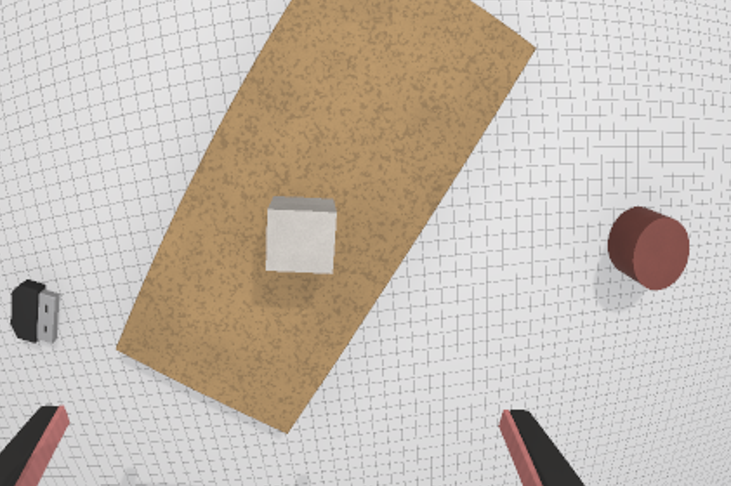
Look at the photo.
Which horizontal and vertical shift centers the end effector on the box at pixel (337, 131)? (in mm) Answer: 20 millimetres to the right; 38 millimetres up
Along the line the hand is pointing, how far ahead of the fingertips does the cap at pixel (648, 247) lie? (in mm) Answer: Approximately 143 millimetres
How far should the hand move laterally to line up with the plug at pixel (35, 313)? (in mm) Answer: 158 millimetres to the left
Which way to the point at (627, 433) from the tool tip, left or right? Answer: Right
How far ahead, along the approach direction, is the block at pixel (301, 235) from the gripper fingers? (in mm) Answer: Approximately 118 millimetres
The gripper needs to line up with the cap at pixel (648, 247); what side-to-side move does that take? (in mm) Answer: 195 millimetres to the right
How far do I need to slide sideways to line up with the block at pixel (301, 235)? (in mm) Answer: 3 millimetres to the right
